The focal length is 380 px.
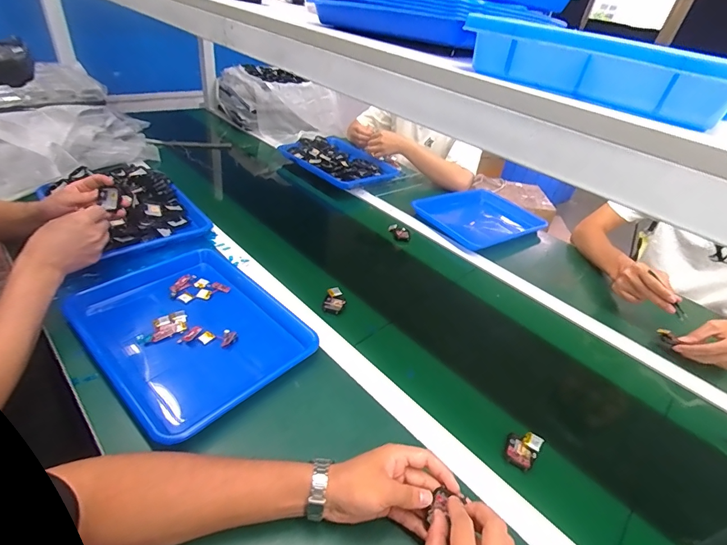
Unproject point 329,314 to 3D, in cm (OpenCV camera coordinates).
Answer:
(-5.9, 7.2, 66.8)

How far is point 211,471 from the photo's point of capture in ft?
1.25

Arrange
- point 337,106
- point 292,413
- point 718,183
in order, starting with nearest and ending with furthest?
point 718,183 < point 292,413 < point 337,106

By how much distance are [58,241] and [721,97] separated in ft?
2.38

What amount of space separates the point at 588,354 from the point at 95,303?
2.986ft

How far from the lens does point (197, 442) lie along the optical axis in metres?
0.45

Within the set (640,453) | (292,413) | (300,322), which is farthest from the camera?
(640,453)

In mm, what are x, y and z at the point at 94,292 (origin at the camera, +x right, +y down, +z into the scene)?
(-421, 32, 604)

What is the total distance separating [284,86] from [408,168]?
49.8 centimetres

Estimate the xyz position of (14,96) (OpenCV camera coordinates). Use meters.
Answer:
(-0.728, -0.368, 0.808)

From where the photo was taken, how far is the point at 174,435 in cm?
43.8

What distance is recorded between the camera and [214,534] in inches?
15.03

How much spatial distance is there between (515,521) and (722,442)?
38.7 centimetres

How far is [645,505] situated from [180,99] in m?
2.50

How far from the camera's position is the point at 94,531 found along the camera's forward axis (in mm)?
339

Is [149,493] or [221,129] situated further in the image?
[221,129]

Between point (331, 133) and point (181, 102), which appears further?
point (181, 102)

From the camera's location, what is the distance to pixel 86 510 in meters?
0.34

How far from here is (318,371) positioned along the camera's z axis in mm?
568

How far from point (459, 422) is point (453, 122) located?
396 millimetres

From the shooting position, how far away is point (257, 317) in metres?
0.62

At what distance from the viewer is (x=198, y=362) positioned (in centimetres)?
55.8

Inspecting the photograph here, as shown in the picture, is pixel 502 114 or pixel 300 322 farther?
pixel 300 322
